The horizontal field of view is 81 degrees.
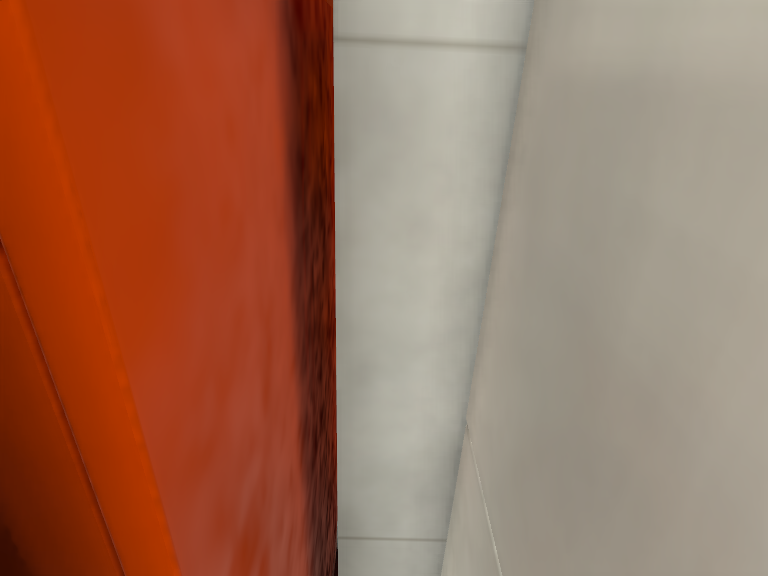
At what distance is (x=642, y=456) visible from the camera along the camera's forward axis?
0.436 ft

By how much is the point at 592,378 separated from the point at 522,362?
7.8 cm

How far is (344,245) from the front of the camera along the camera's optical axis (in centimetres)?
31.4

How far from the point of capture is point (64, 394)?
108 millimetres

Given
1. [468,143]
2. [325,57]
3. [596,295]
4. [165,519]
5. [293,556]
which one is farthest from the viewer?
[325,57]

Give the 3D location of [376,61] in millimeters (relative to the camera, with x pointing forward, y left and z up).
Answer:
(261, 4, 132)

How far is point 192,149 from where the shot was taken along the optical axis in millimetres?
140

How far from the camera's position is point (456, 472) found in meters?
0.42

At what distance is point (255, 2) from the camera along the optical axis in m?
0.20

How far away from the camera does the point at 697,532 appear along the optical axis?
110 mm

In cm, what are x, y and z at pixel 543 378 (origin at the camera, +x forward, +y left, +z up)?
(21.1, -7.5, -4.3)

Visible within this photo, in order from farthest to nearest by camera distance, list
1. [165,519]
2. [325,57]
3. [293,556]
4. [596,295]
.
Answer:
1. [325,57]
2. [293,556]
3. [596,295]
4. [165,519]

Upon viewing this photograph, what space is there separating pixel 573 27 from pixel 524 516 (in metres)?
0.23

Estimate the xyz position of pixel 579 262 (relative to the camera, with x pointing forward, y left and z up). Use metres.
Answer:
(0.178, -0.078, 0.010)

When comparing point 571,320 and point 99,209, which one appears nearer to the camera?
point 99,209

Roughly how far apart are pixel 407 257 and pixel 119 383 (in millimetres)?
230

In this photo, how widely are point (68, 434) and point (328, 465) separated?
1.929 ft

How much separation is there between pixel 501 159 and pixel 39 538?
28.3cm

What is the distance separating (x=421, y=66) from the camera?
0.861ft

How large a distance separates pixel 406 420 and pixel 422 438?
0.03 m

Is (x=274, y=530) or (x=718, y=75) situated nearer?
(x=718, y=75)

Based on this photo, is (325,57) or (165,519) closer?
(165,519)

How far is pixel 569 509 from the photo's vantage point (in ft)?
0.59
